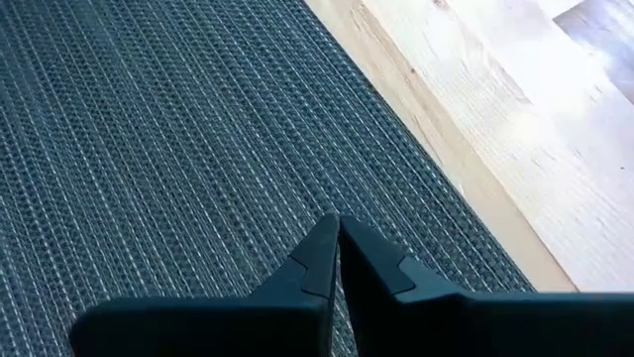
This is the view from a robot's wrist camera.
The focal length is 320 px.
Estimate how far from the lens the spot at pixel 615,153 is. Tell me briefly.
182 millimeters or so.
How far does the spot at pixel 208,202 lie from the point of view of this shot? Tell me briefly.
I'd estimate 193 millimeters.
From the camera's point of view, is the spot at pixel 480,116 more than 400 millimeters away? Reply YES or NO.
NO
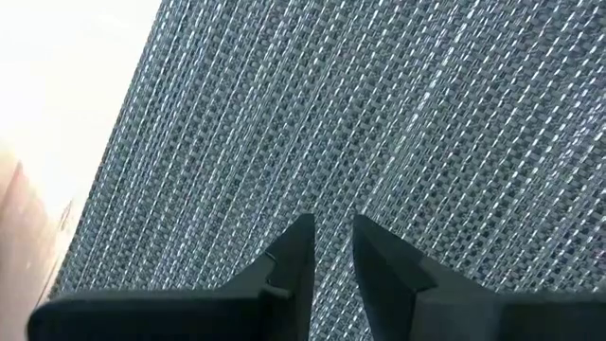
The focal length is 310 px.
Estimate how far from the lens the spot at pixel 231,264 is. Tell me briefly.
158 millimeters or so.
How far does the spot at pixel 113,103 lie from the point of view of this shot? Tell me briefly.
I'd estimate 153 millimeters.
From the camera's point of view, is the spot at pixel 505,133 more than 300 millimeters away? Reply YES or NO.
NO
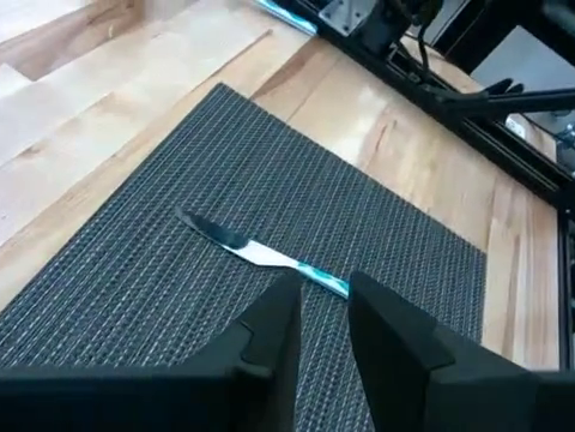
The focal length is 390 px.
Estimate how far from the lens the spot at pixel 375,262 is. Tell me briefly.
384 millimeters or so.
How far does the spot at pixel 88,282 lie from the point of view of this shot? Tell me briefly.
I'd estimate 273 millimeters.
From the camera's point of view, is the spot at pixel 137,220 more than 200 millimeters away? Reply YES or NO.
YES
